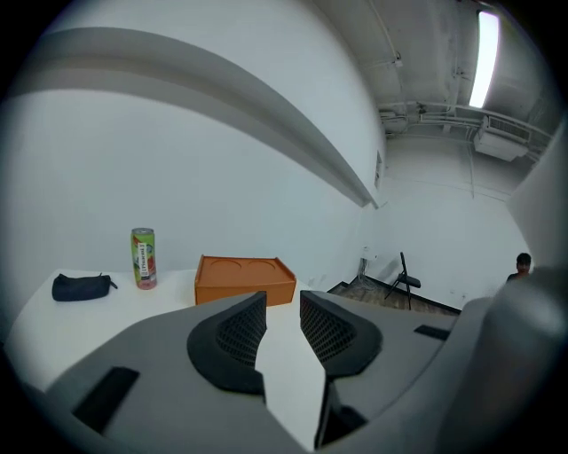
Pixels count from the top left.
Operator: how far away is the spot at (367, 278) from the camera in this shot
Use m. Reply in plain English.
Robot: 2.36 m or so.
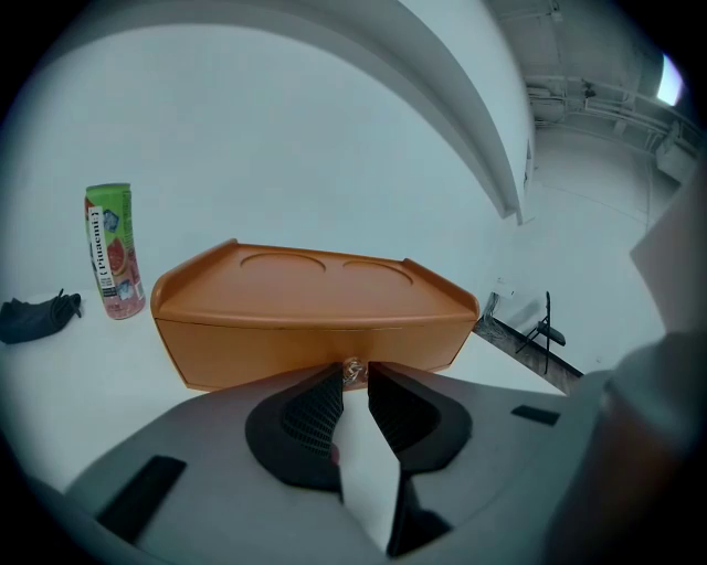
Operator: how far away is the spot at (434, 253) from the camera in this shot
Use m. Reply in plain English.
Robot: 0.78 m or so.
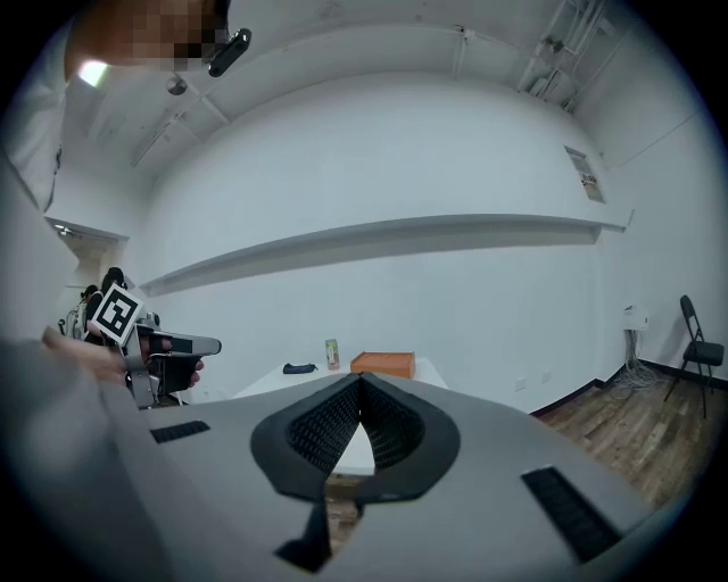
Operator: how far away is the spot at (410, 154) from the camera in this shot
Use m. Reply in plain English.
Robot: 0.85 m or so.
